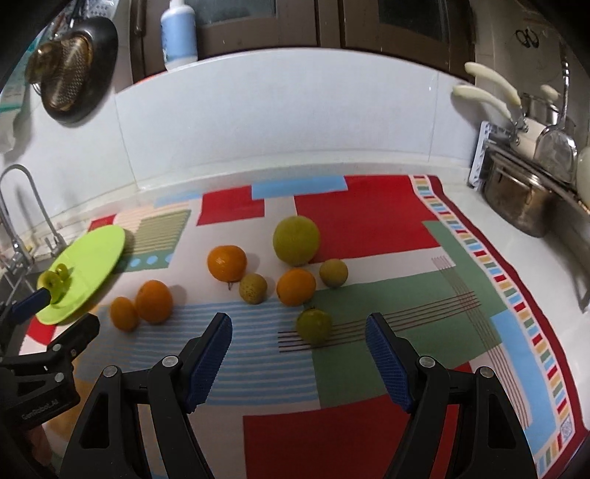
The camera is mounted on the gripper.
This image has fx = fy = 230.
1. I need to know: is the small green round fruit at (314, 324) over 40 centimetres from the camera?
no
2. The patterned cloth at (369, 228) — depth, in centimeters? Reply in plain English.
It's about 28.3 centimetres away.
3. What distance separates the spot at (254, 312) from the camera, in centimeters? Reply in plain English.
19.7 centimetres, roughly.
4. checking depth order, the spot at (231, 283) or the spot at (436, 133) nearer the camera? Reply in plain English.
The spot at (231, 283) is the nearer one.
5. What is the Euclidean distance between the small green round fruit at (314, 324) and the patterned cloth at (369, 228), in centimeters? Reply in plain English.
Looks like 16.8 centimetres.
